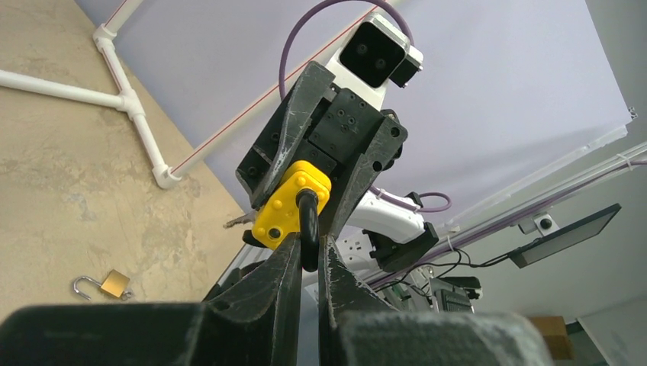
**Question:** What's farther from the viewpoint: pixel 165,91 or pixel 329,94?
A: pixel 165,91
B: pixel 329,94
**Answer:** A: pixel 165,91

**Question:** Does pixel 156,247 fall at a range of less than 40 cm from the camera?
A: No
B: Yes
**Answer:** A: No

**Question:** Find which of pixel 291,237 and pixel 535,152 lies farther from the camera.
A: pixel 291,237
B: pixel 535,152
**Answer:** B: pixel 535,152

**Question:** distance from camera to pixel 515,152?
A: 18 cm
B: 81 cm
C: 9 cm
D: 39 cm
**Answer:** B: 81 cm

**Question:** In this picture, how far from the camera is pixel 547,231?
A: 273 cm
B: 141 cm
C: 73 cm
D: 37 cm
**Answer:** C: 73 cm

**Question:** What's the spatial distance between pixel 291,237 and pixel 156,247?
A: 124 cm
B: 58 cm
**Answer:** B: 58 cm

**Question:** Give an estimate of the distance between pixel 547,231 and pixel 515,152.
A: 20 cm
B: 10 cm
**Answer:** A: 20 cm

